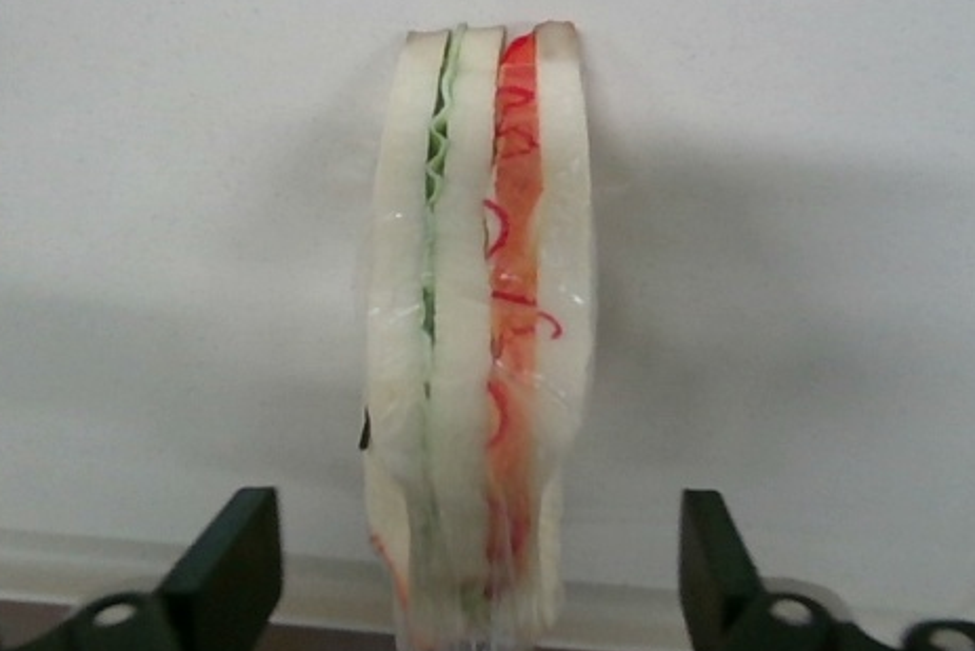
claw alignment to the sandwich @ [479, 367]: left by 0.1in, then up by 1.1in
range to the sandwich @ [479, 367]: 6.5in
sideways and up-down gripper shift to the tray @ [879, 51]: right by 4.1in, then up by 3.8in
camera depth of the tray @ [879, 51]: 8.9in
